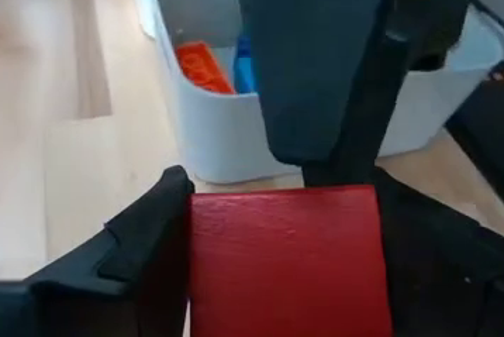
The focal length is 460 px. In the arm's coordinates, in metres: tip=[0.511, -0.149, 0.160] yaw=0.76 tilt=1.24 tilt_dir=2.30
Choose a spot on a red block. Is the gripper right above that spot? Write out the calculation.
Red block: pixel (292, 265)
Spot straight below the gripper: (274, 192)
Gap right in the image ≈ -0.001 m
Gap up in the image ≈ -0.027 m
Image right, in the arm's axes = (cos(yaw), sin(yaw)) = (cos(0.76), sin(0.76)) = (0.725, 0.689)
Image up, in the arm's axes = (-sin(yaw), cos(yaw)) = (-0.689, 0.725)
Move = gap right × image right + gap up × image up = -0.001 × (0.725, 0.689) + (-0.027) × (-0.689, 0.725) = (0.018, -0.020) m
Goal = tip + move = (0.511, -0.149) + (0.018, -0.020) = (0.529, -0.169) m
Length of the move = √(0.018² + (-0.020)²) = 0.027 m
Lined up (within 0.02 m)? 0.027 ≥ 0.02, so no
